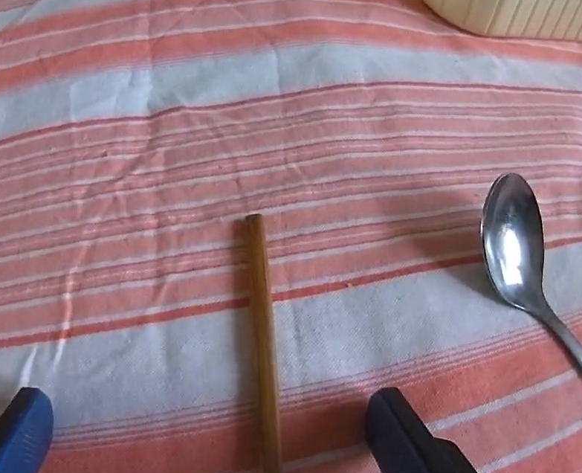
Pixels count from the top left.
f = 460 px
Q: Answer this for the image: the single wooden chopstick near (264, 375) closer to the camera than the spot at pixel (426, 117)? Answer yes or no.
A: Yes.
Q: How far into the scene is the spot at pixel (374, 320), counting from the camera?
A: It's 13 cm away.
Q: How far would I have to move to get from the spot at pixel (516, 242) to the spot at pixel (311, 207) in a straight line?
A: approx 7 cm
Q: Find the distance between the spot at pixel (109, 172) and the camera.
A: It's about 14 cm away.
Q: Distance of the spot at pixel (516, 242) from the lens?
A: I'd say 13 cm.
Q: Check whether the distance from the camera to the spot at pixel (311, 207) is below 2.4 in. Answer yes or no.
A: No.
